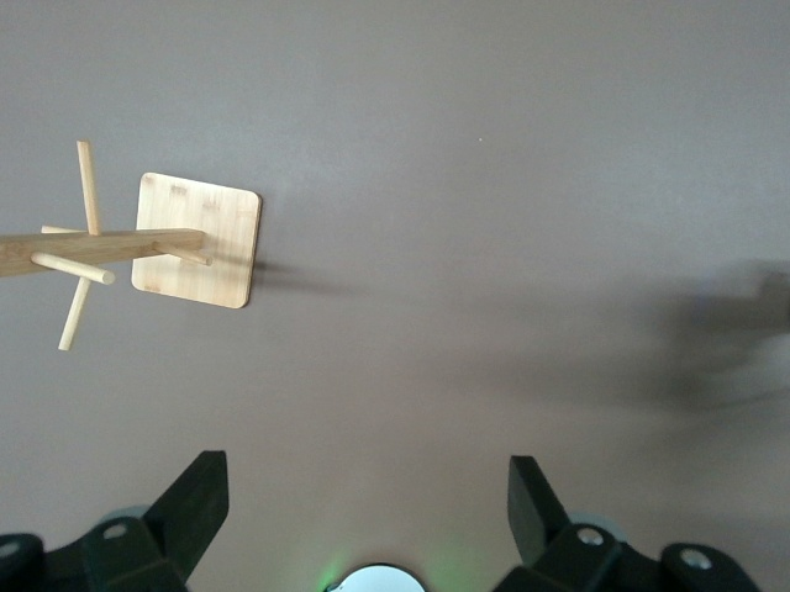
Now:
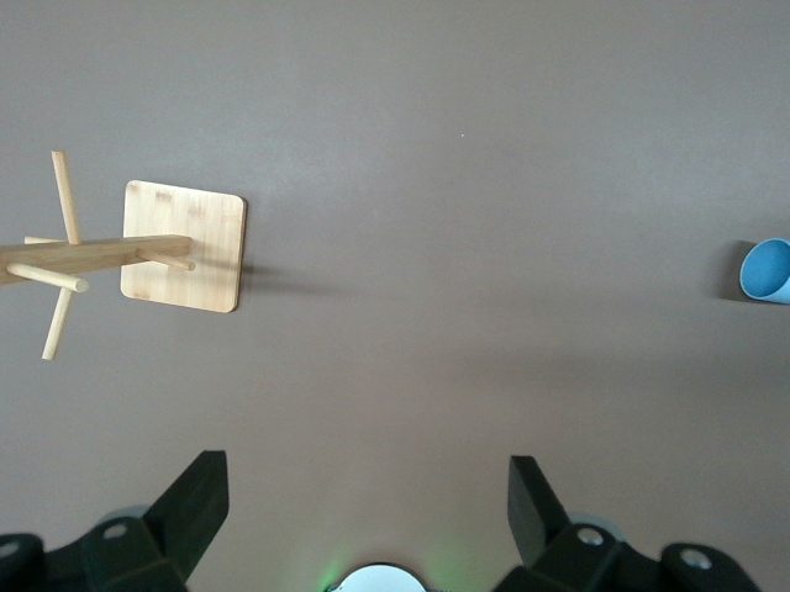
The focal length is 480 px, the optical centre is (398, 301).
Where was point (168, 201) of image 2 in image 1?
[183, 195]
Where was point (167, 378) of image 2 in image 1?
[174, 371]
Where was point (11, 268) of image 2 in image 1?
[36, 257]
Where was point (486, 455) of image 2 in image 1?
[492, 459]
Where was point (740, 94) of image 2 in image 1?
[756, 109]
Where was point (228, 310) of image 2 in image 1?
[239, 306]
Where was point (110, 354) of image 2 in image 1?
[118, 346]
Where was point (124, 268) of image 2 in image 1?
[136, 260]
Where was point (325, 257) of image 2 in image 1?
[338, 256]
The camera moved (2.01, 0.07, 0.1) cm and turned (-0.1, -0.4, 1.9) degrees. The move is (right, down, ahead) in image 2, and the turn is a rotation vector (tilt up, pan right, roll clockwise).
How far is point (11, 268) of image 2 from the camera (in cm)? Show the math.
Match in image 1: (36, 257)
Lens distortion: small
Without the rotation = (36, 257) rotated by (0.1, 0.4, -1.9) degrees = (40, 268)
Parallax in x = 40 - 11 = 29 px
Pixels from centre = 40 - 398 = -358 px
Depth = (focal length · move right - pixels from centre · move ahead) / parallax = (480 · 2.01 - (-358) · 0.1) / 29 = (964.8 - (-35.8)) / 29 = 1000.6 / 29 = 34.5 cm
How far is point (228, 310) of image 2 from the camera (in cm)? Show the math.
Match in image 1: (239, 306)
Lens distortion: small
Without the rotation = (239, 306) rotated by (0.1, 0.4, -1.9) degrees = (243, 310)
Parallax in x = 243 - 228 = 15 px
Pixels from centre = 243 - 398 = -155 px
Depth = (focal length · move right - pixels from centre · move ahead) / parallax = (480 · 2.01 - (-155) · 0.1) / 15 = (964.8 - (-15.5)) / 15 = 980.3 / 15 = 65.4 cm
